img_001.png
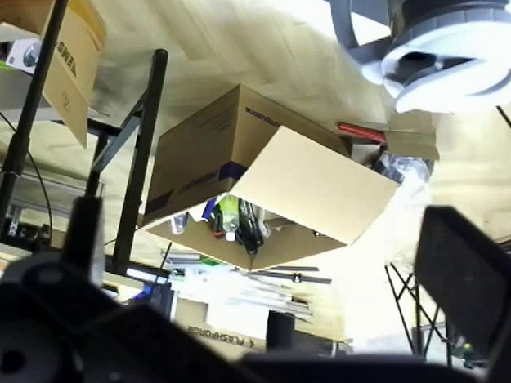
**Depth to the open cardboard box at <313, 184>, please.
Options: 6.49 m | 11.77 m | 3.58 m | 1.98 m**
1.98 m

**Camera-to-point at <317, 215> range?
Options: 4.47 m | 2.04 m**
2.04 m

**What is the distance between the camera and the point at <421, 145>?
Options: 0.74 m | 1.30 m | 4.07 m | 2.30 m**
2.30 m

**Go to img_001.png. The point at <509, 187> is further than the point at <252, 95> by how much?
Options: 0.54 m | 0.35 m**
0.54 m

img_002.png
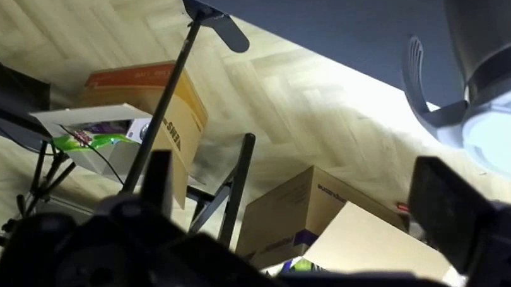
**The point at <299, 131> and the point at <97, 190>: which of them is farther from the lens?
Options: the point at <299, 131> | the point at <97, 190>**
the point at <97, 190>

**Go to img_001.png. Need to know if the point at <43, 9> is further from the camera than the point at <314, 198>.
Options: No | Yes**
No

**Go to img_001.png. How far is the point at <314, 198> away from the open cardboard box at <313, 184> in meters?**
0.05 m

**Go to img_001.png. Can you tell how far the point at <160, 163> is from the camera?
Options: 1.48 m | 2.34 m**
2.34 m

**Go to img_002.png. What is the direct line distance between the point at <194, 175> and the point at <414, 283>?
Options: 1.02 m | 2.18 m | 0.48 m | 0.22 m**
2.18 m

